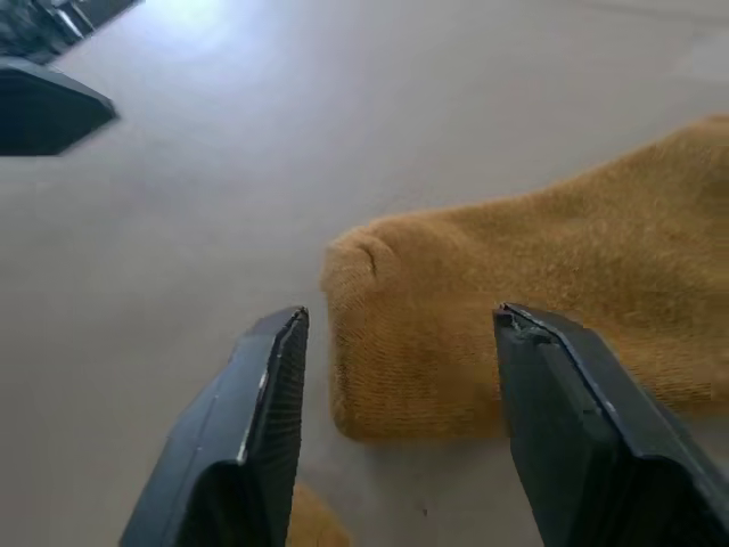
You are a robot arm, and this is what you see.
I need to know: is pixel (376, 161) nearer the camera than pixel (361, 345) is? Return a boolean. Answer: false
Quick one: depth of pixel (620, 218)? (Unit: centimetres) Leave out the unit. Answer: 12.7
Give the depth of pixel (432, 163) relative to the camera. (Unit: centimetres) Leave out the unit. Answer: 17.4
What's the range from the camera to pixel (338, 185)? (Unit: centimetres) Leave out the unit. Answer: 18.6
Compare pixel (633, 402) with pixel (410, 282): which one is closer to the camera? Answer: pixel (633, 402)
